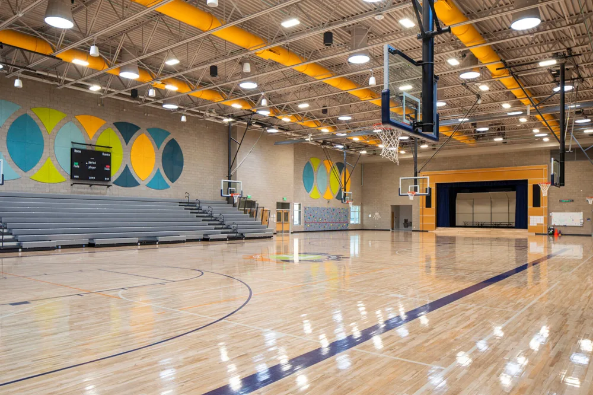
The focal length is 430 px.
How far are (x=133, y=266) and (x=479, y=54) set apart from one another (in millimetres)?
12398

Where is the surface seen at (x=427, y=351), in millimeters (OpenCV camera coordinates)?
(1271, 1495, 4223)

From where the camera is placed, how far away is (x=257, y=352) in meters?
4.14

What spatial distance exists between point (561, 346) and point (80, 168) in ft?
62.3

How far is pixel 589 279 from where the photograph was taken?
910 cm

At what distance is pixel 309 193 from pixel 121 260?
21.1 meters

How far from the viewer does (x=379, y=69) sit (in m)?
16.6

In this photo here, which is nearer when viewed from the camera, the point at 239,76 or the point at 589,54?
the point at 589,54

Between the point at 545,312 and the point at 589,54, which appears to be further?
the point at 589,54

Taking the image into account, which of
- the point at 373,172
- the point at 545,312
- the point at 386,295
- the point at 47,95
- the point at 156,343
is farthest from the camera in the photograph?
the point at 373,172

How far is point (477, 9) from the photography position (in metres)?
12.3

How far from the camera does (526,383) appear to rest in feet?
11.3

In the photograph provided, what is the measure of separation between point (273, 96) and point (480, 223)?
24.1 meters

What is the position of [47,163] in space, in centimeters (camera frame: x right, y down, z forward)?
(-1024, -140, 1789)

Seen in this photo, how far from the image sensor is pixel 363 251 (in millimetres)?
15648

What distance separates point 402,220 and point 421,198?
440 centimetres

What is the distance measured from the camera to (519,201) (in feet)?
107

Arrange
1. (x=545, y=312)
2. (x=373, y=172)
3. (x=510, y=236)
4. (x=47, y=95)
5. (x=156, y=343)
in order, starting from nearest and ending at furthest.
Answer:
(x=156, y=343), (x=545, y=312), (x=47, y=95), (x=510, y=236), (x=373, y=172)

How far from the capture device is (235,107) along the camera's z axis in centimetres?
2177

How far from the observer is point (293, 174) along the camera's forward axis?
102 feet

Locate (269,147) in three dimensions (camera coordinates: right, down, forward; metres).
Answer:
(-1.76, -3.27, 28.39)

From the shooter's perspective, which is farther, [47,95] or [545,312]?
[47,95]

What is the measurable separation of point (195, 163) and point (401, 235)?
1410cm
